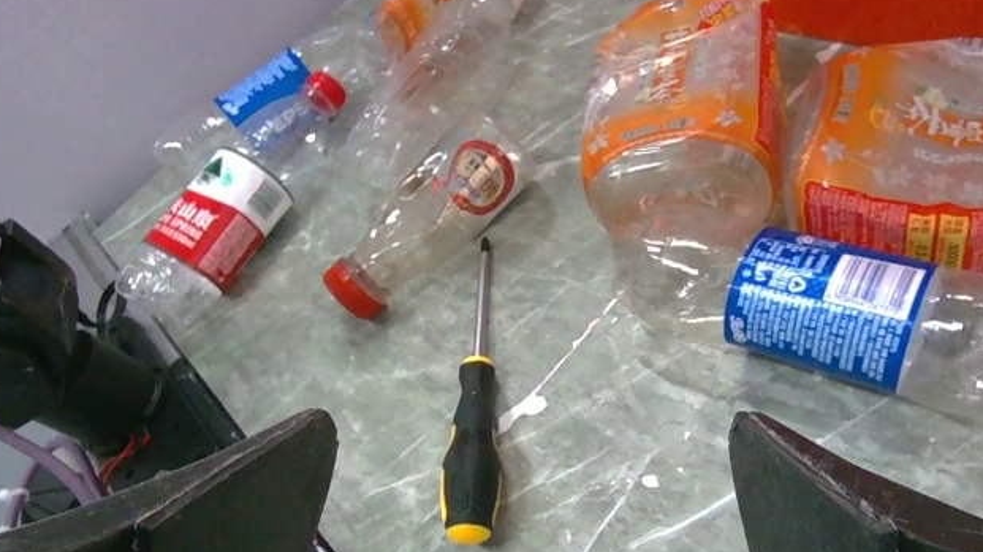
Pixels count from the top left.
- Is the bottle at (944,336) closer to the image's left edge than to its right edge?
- no
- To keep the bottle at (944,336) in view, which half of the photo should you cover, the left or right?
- left
